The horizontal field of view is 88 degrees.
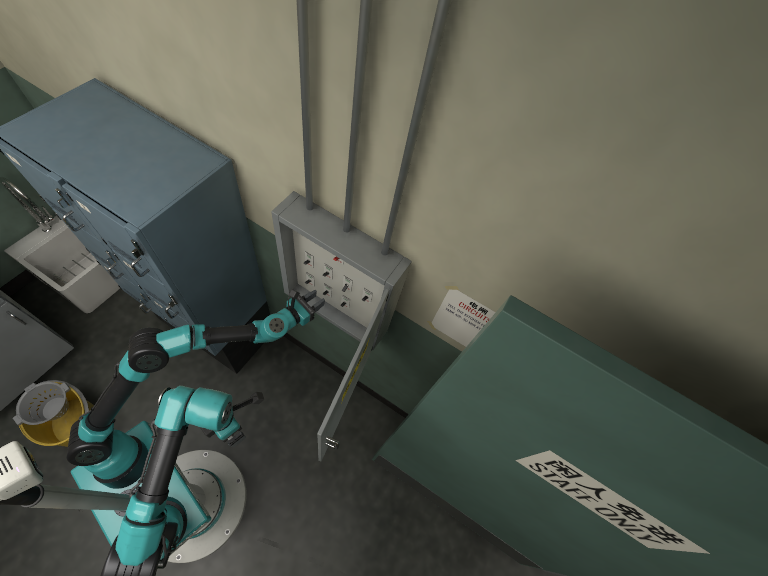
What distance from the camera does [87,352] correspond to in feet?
8.286

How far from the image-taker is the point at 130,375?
48.82 inches

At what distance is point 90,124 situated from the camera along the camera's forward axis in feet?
4.681

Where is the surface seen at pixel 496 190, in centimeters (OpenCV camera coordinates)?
(25.9, -22.5, 92.4)

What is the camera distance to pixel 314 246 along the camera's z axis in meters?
1.465

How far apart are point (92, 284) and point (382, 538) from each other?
233.9cm

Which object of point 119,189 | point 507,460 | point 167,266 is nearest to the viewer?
point 507,460

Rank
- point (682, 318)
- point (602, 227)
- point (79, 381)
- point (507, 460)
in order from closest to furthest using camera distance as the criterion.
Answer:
point (602, 227) < point (682, 318) < point (507, 460) < point (79, 381)

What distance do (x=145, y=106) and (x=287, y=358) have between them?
1661 millimetres

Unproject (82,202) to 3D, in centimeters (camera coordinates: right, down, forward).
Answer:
(-98.3, -27.9, 130.7)

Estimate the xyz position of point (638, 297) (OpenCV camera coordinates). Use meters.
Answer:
(0.587, 0.022, 0.925)

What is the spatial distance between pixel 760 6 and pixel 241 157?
133.6 centimetres

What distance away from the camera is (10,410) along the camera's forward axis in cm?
231.0

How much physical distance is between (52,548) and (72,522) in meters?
0.126

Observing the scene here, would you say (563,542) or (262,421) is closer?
(563,542)

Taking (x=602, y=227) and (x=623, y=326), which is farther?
(x=623, y=326)

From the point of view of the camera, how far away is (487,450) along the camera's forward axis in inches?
47.64

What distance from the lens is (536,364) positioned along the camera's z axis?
737 mm

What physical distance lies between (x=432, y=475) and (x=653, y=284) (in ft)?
4.451

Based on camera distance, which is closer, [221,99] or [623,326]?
[623,326]

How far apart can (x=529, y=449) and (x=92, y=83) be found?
1.972m

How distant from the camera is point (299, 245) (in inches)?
59.97

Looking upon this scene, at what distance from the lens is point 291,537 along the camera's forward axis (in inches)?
86.29
